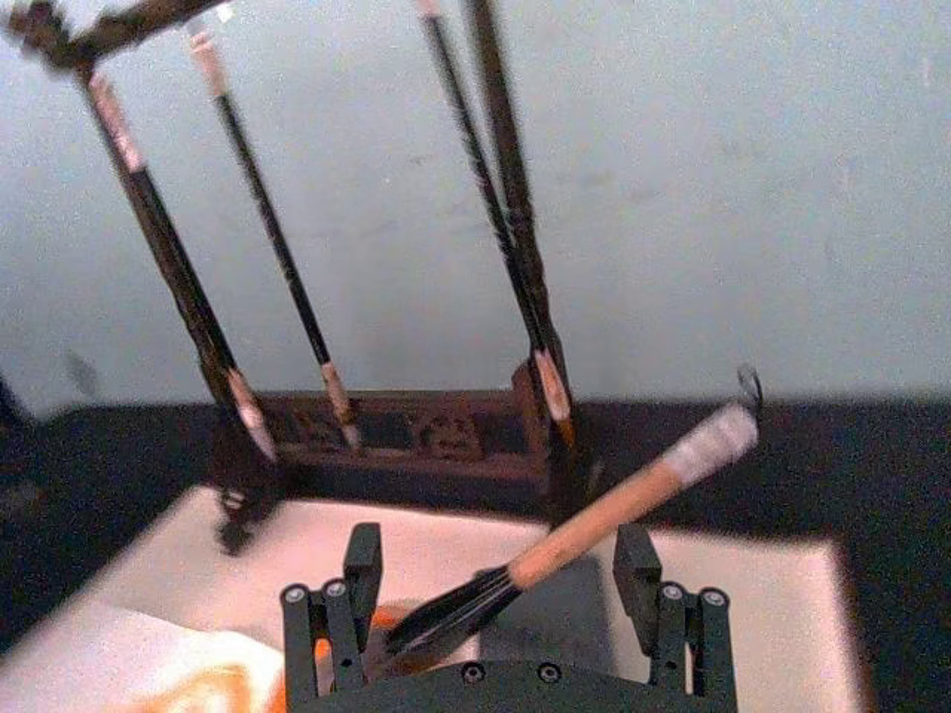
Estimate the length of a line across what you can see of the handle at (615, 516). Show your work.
Real size ≈ 11.5 cm
Edge pixels: (517, 587), (752, 417)
Apparent size = √((752 - 517)² + (587 - 417)²) = 290 px
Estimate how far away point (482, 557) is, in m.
0.365
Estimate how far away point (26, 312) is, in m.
0.775
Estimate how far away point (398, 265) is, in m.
0.509
